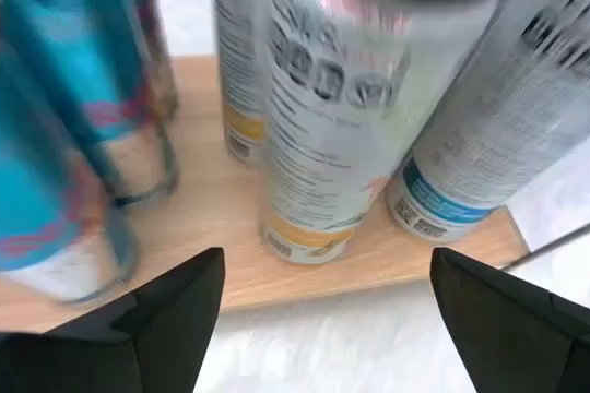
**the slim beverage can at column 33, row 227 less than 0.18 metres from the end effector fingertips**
Yes.

